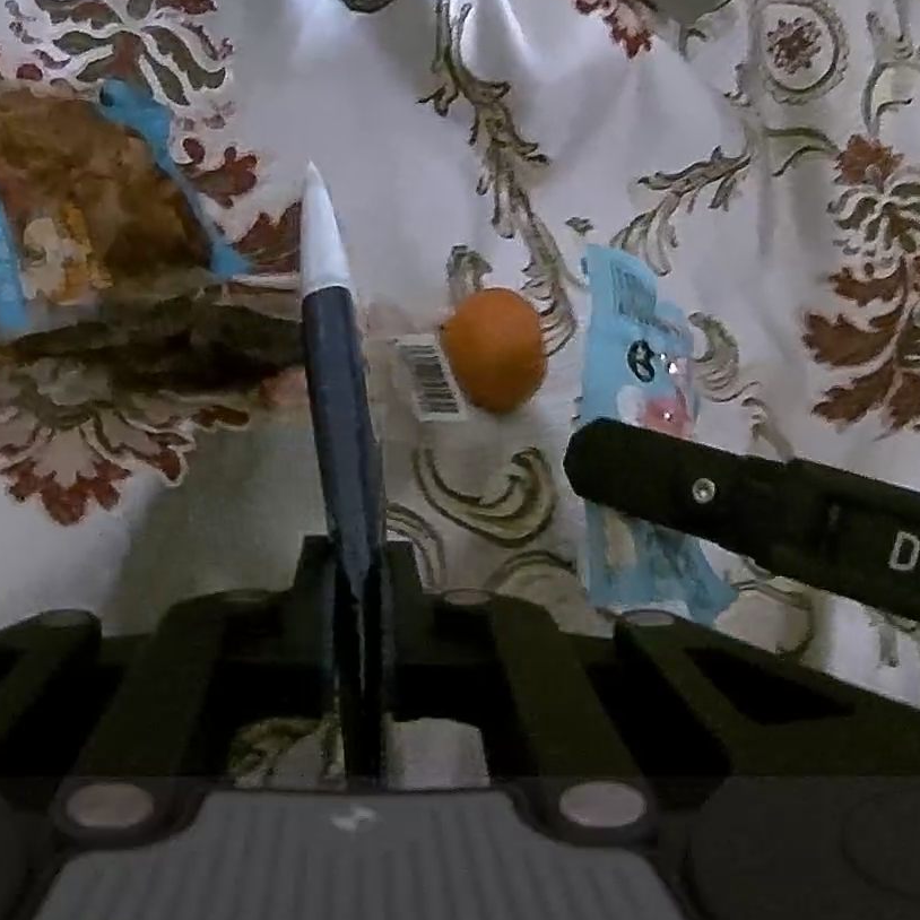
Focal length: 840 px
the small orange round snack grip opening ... 3.1 cm.
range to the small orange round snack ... 24.9 cm.
